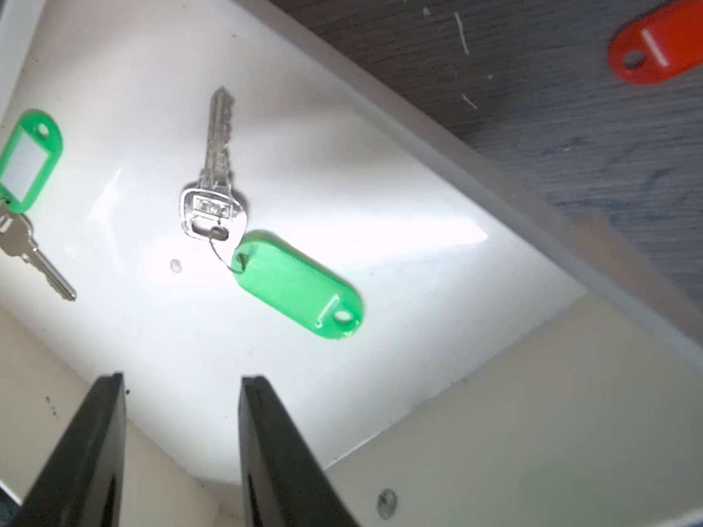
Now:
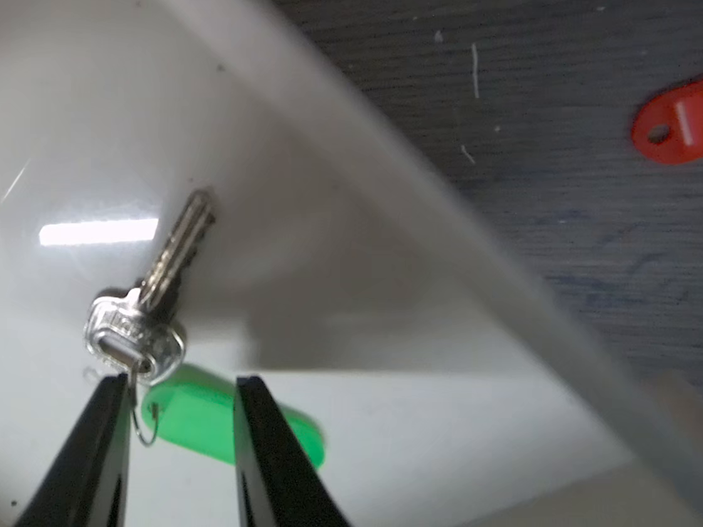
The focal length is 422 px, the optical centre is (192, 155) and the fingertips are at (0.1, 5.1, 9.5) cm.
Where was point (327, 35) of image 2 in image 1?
[339, 24]
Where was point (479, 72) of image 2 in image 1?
[464, 33]
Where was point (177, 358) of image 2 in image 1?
[241, 220]
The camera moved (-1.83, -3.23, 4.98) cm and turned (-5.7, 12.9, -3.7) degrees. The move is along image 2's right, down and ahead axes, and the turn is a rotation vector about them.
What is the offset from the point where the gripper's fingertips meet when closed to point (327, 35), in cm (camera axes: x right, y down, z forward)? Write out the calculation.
Same point in image 1: (339, 24)
Lens distortion: small
With the camera's turn undone = (339, 24) rotated by (5.7, -12.9, 3.7) degrees = (251, -9)
Disparity in x = 251 − 327 = -76 px
Pixels from centre = 251 − 192 = 59 px
Depth = (focal length × move right − pixels from centre × move ahead) / disparity = (422 × (-1.83) − 59 × 4.98) / (-76) = (-772.26 − 293.82) / (-76) = -1066.08 / (-76) = 14.0 cm
Right of the camera ≈ 4.5 cm
Down from the camera ≈ -3.8 cm
Offset = (right, down, depth) − fingertips = (4.5, -3.8, 14.0) − (0.1, 5.1, 9.5) = (4.4, -8.9, 4.5) cm
Would the fingertips close on that exact spot? no
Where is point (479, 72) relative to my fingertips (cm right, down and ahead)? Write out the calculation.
Same point in image 1: (464, 33)
Lens distortion: small
With the camera's turn undone = (464, 33) rotated by (5.7, -12.9, 3.7) degrees = (358, 16)
Disparity in x = 358 − 479 = -121 px
Pixels from centre = 358 − 192 = 166 px
Depth = (focal length × move right − pixels from centre × move ahead) / disparity = (422 × (-1.83) − 166 × 4.98) / (-121) = (-772.26 − 826.68) / (-121) = -1598.94 / (-121) = 13.2 cm
Right of the camera ≈ 9.0 cm
Down from the camera ≈ -2.4 cm
Offset = (right, down, depth) − fingertips = (9.0, -2.4, 13.2) − (0.1, 5.1, 9.5) = (8.9, -7.5, 3.7) cm
Would the fingertips close on that exact spot? no
